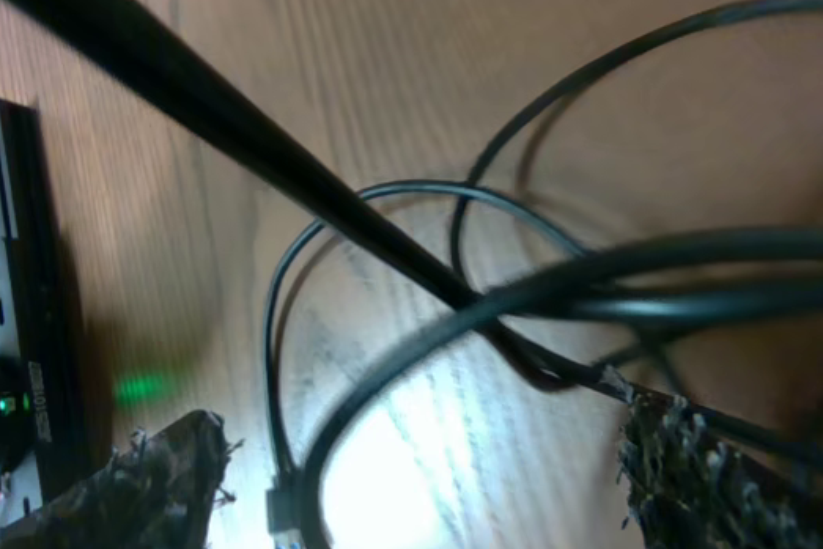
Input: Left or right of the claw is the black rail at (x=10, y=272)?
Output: Left
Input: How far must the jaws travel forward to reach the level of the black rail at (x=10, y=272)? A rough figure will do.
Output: 19 cm
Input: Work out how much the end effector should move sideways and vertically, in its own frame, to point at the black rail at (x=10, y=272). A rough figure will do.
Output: Left 23 cm, down 5 cm
